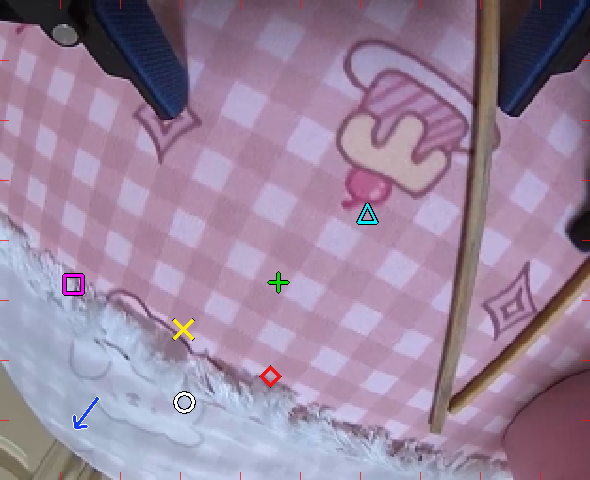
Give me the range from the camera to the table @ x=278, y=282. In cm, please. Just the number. 14.2
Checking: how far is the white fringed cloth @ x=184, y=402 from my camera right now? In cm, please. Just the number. 17.2
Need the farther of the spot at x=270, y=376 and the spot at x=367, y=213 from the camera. spot at x=270, y=376
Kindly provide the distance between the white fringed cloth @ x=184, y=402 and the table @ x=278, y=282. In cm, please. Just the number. 8.5
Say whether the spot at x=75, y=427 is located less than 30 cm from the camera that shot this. yes
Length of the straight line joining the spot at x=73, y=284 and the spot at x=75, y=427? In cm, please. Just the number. 12.6
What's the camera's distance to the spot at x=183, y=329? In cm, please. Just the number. 15.8
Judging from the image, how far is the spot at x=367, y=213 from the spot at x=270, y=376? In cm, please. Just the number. 8.4
